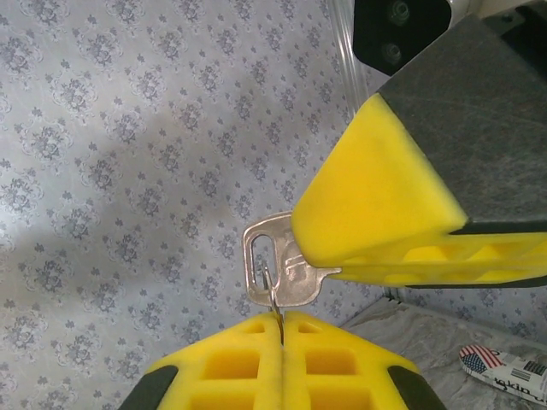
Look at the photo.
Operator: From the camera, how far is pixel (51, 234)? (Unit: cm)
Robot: 51 cm
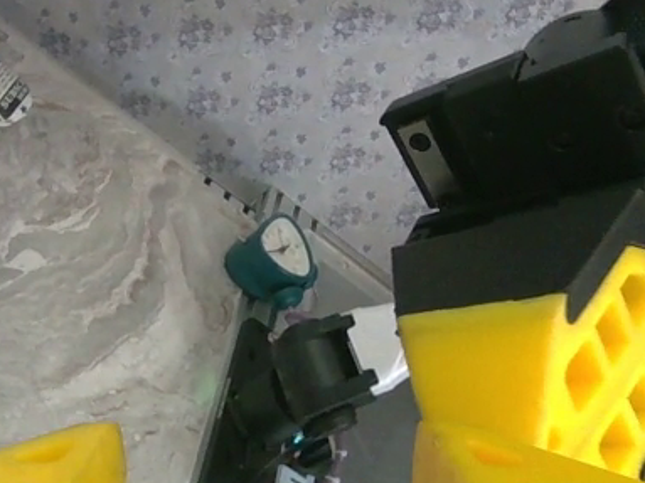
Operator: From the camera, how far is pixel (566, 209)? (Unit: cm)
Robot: 15 cm
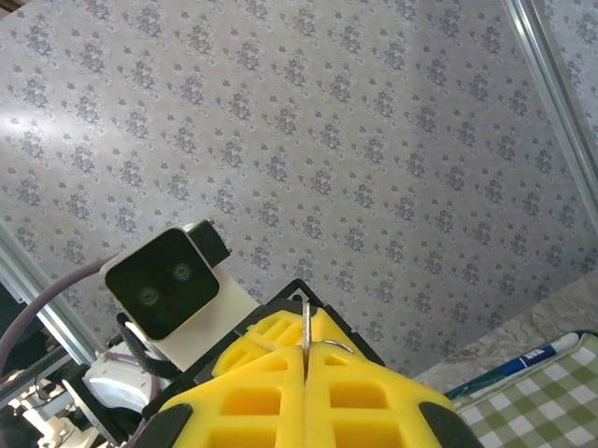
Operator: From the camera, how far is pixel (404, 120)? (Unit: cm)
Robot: 69 cm
